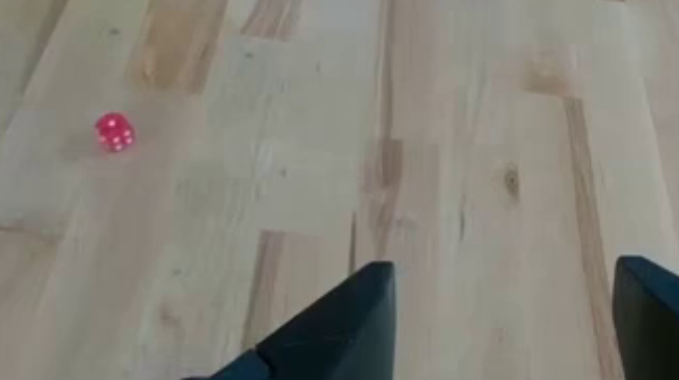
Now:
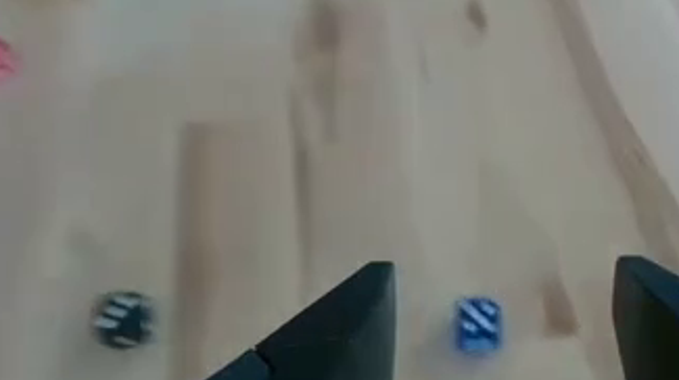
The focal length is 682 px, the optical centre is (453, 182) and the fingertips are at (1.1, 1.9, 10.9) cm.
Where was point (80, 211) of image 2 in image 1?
[171, 293]
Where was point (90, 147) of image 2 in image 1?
[187, 236]
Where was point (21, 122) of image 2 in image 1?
[134, 201]
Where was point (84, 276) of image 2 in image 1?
[167, 353]
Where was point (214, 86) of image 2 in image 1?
[293, 200]
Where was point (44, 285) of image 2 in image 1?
[133, 353]
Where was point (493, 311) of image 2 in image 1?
out of view
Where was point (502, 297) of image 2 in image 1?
out of view
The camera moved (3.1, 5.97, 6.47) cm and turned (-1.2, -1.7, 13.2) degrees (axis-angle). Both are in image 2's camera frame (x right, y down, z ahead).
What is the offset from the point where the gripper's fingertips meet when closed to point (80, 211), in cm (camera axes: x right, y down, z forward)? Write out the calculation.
Same point in image 1: (171, 293)
Lens distortion: small
With the camera's turn undone = (171, 293) rotated by (1.2, 1.7, -13.2) degrees = (226, 336)
Parallax in x = 226 - 80 = 146 px
Pixels from centre = 226 - 453 = -227 px
Depth = (focal length * move right - pixels from centre * move ahead) / parallax = (682 * 3.1 - (-227) * 6.47) / 146 = (2114.2 - (-1468.69)) / 146 = 3582.89 / 146 = 24.5 cm
Right of the camera = (x - centre x) * depth / focal length = (80 - 453) * 24.5 / 682 = -13.4 cm
Down from the camera = (y - centre y) * depth / focal length = (211 - 182) * 24.5 / 682 = 1.0 cm
Offset = (right, down, depth) - fingertips = (-13.4, 1.0, 24.5) - (1.1, 1.9, 10.9) = (-14.5, -0.9, 13.6) cm
Would closing now pinch that exact spot? no
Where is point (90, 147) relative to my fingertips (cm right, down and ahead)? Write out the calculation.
Same point in image 1: (187, 236)
Lens distortion: small
With the camera's turn undone = (187, 236) rotated by (1.2, 1.7, -13.2) degrees = (228, 277)
Parallax in x = 228 - 90 = 138 px
Pixels from centre = 228 - 453 = -225 px
Depth = (focal length * move right - pixels from centre * move ahead) / parallax = (682 * 3.1 - (-225) * 6.47) / 138 = (2114.2 - (-1455.75)) / 138 = 3569.95 / 138 = 25.9 cm
Right of the camera = (x - centre x) * depth / focal length = (90 - 453) * 25.9 / 682 = -13.8 cm
Down from the camera = (y - centre y) * depth / focal length = (147 - 182) * 25.9 / 682 = -1.3 cm
Offset = (right, down, depth) - fingertips = (-13.8, -1.3, 25.9) - (1.1, 1.9, 10.9) = (-14.9, -3.2, 15.0) cm
Would closing now pinch that exact spot? no
